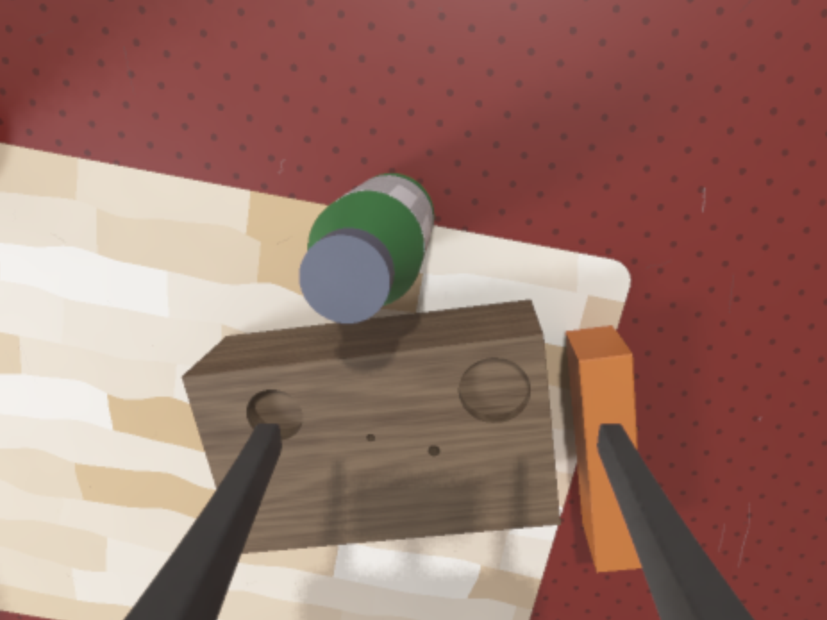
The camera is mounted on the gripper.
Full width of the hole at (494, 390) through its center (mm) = 36
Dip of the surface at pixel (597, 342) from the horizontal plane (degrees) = 90
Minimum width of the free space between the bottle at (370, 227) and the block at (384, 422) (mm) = 34
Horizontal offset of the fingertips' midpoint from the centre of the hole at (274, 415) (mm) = 110
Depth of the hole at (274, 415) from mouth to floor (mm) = 12
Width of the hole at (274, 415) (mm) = 29
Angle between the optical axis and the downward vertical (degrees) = 19
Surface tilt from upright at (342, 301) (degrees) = 90
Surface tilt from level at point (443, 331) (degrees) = 90
